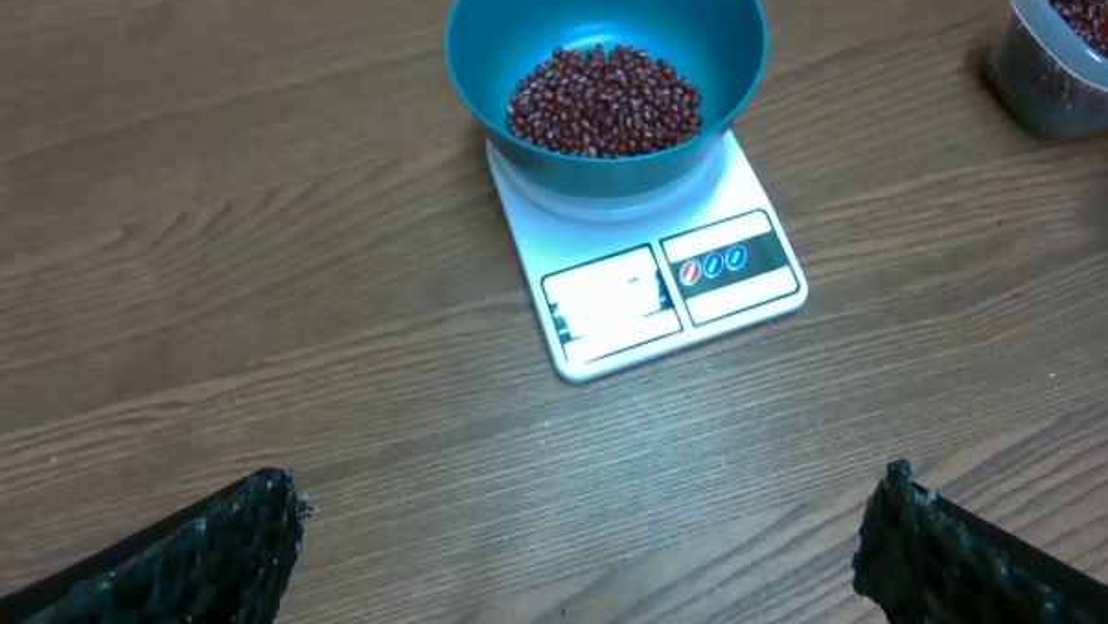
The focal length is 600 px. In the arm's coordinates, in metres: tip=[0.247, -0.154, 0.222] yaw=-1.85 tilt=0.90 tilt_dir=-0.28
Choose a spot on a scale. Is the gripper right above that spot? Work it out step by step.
Scale: pixel (659, 267)
Where the gripper would land: (588, 552)
Gap right in the image: about 0.039 m
Gap up in the image: about 0.151 m
Image right, in the arm's axes = (cos(yaw), sin(yaw)) = (cos(-1.85), sin(-1.85)) = (-0.276, -0.961)
Image up, in the arm's axes = (-sin(yaw), cos(yaw)) = (0.961, -0.276)
Move = gap right * image right + gap up * image up = 0.039 * (-0.276, -0.961) + 0.151 * (0.961, -0.276) = (0.134, -0.079) m
Target = tip + move = (0.247, -0.154) + (0.134, -0.079) = (0.381, -0.233) m
Distance to move = sqrt(0.134^2 + (-0.079)^2) = 0.156 m
Lined up (within 0.02 m)? 0.156 >= 0.02, so no
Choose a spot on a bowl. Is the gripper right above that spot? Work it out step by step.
Bowl: pixel (676, 8)
Where the gripper would land: (588, 552)
Gap right in the image: about 0.050 m
Gap up in the image: about 0.301 m
Image right, in the arm's axes = (cos(yaw), sin(yaw)) = (cos(-1.85), sin(-1.85)) = (-0.276, -0.961)
Image up, in the arm's axes = (-sin(yaw), cos(yaw)) = (0.961, -0.276)
Move = gap right * image right + gap up * image up = 0.050 * (-0.276, -0.961) + 0.301 * (0.961, -0.276) = (0.275, -0.131) m
Target = tip + move = (0.247, -0.154) + (0.275, -0.131) = (0.522, -0.285) m
Distance to move = sqrt(0.275^2 + (-0.131)^2) = 0.305 m
Lined up (within 0.02 m)? 0.305 >= 0.02, so no
